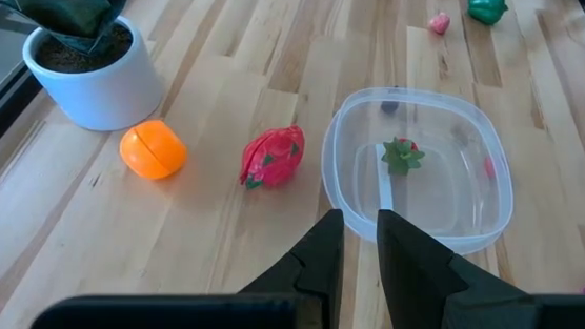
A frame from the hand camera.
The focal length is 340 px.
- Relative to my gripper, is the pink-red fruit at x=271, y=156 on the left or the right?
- left
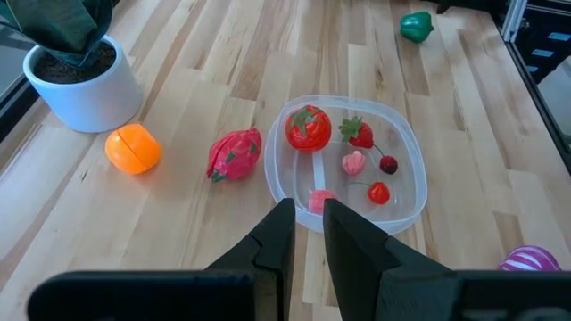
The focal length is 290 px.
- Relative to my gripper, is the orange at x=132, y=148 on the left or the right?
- left
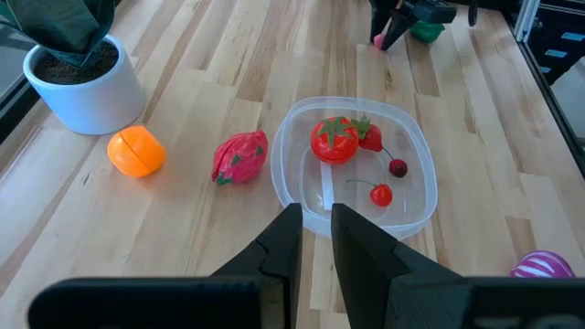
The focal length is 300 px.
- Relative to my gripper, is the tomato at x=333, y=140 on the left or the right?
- right
